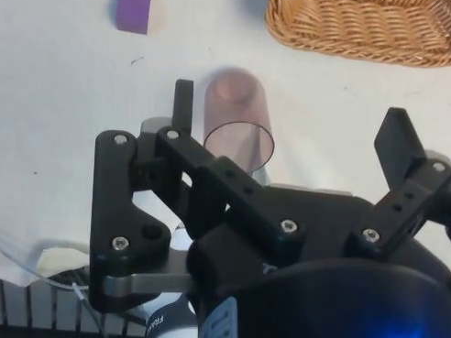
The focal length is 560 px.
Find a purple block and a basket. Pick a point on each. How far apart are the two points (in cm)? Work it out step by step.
Purple block: at (134, 3), depth: about 51.0 cm
Basket: at (409, 11), depth: about 51.8 cm
Gap across the image: about 25.3 cm
Depth gap = 51.8 - 51.0 = 0.8 cm
Total distance = sqrt(gap across the image^2 + depth gap^2) = sqrt(25.3^2 + 0.8^2) = 25.3 cm
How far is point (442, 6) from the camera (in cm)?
51.2
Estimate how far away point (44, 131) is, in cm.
64.4
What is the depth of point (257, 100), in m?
0.55
